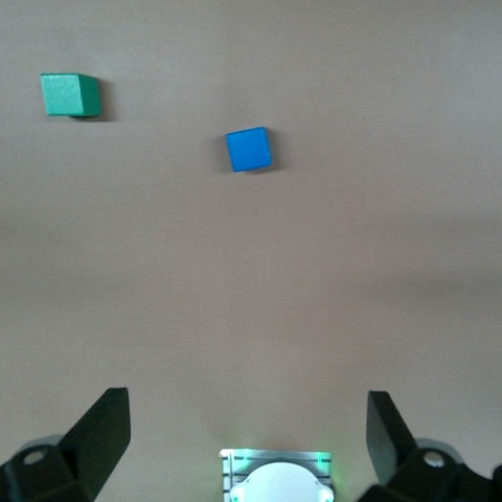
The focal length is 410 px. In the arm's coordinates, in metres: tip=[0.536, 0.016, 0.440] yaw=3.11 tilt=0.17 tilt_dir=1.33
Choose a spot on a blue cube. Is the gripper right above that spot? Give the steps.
Blue cube: at (248, 150)
Spot straight below the gripper: (279, 209)
Gap right in the picture ~ -0.039 m
Gap up in the picture ~ 0.086 m
Picture right, in the arm's axes = (cos(yaw), sin(yaw)) = (cos(3.11), sin(3.11)) = (-1.000, 0.032)
Picture up, in the arm's axes = (-sin(yaw), cos(yaw)) = (-0.032, -1.000)
Move = gap right * picture right + gap up * picture up = -0.039 * (-1.000, 0.032) + 0.086 * (-0.032, -1.000) = (0.036, -0.087) m
Goal = tip + move = (0.536, 0.016) + (0.036, -0.087) = (0.572, -0.071) m
Distance to move = sqrt(0.036**2 + (-0.087)**2) = 0.094 m
Lined up (within 0.02 m)? 0.094 >= 0.02, so no
